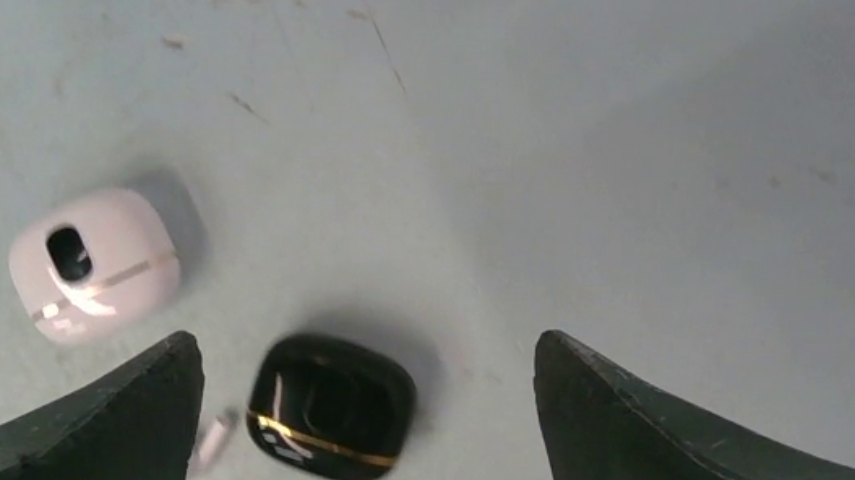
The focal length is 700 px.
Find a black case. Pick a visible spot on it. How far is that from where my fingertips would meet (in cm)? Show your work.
Where the fingertips would meet: at (364, 344), depth ≈ 14.9 cm
Black case: at (331, 407), depth ≈ 21.9 cm
Forward = object depth − fingertip depth = 21.9 − 14.9 = 7.0 cm
Right of the fingertips ≈ -1.1 cm
Down from the fingertips ≈ 2.8 cm
Straight-line distance = √(forward² + right² + down²) = √(7.0² + (-1.1)² + 2.8²) = 7.6 cm
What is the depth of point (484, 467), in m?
0.240
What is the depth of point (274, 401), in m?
0.221
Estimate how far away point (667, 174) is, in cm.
22.2
